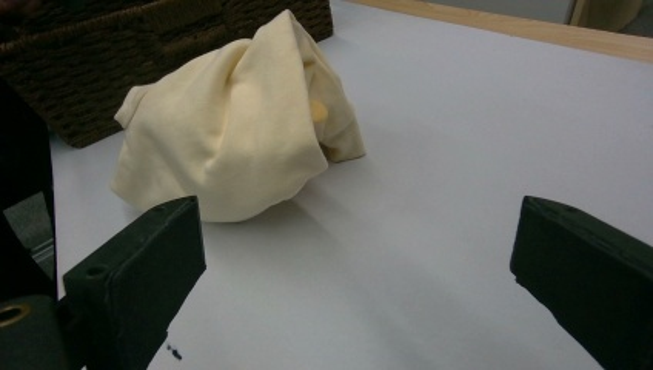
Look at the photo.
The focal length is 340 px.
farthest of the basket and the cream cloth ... the basket
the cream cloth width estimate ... 11 centimeters
